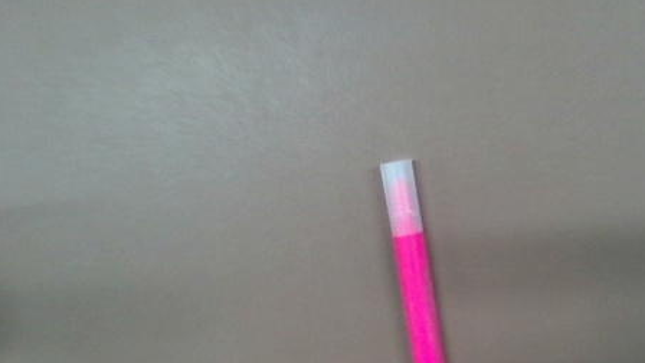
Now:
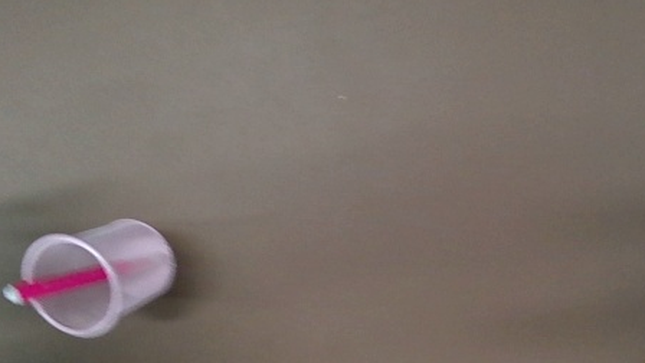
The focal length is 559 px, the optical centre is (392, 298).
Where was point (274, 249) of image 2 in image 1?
[102, 257]
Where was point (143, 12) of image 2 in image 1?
out of view
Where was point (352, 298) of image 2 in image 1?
[244, 348]
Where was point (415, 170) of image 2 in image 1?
[362, 114]
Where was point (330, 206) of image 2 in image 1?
[205, 179]
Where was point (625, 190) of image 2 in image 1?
out of view
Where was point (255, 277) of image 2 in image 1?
[69, 306]
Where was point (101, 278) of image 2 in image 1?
out of view
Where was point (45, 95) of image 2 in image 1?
out of view
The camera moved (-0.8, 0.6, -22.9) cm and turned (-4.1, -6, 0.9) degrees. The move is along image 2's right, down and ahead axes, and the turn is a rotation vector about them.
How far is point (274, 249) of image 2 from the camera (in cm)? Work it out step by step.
Same point in image 1: (102, 257)
Lens distortion: small
With the camera's turn undone = (102, 257) rotated by (4.1, 6, -0.9) degrees = (170, 223)
Shift in x = 170 - 274 = -104 px
Pixels from centre = 170 - 392 = -222 px
Depth = (focal length * move right - pixels from centre * move ahead) / shift = (559 * (-0.8) - (-222) * (-22.9)) / (-104) = (-447.2 - 5083.8) / (-104) = -5531 / (-104) = 53.2 cm
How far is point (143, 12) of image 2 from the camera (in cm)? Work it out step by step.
Same point in image 1: out of view, so can't triangulate
Depth by eye ~ 48.3 cm
